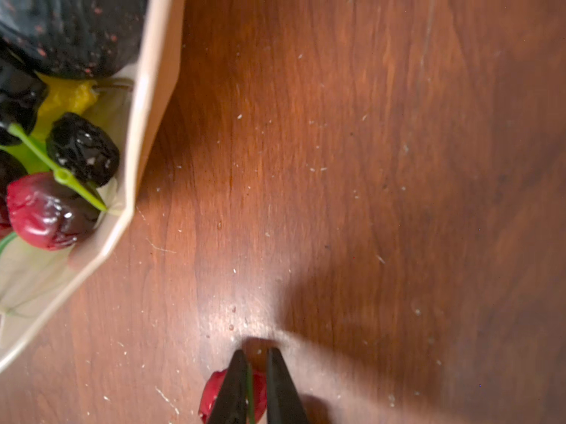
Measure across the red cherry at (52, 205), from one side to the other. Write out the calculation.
True size ≈ 2.2 cm
Edges: (25, 241), (67, 187)
Size in pixels = √((67 - 25)² + (241 - 187)²) = 68 px
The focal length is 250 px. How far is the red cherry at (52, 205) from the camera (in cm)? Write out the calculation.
Depth = focal length · true size / size in pixels = 250 · 2.2 / 68 = 8.1 cm
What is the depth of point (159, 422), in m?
0.150
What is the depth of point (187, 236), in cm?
12.5
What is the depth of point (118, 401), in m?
0.165
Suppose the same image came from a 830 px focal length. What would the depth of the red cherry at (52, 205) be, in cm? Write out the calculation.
Depth = focal length · true size / size in pixels = 830 · 2.2 / 68 = 26.9 cm
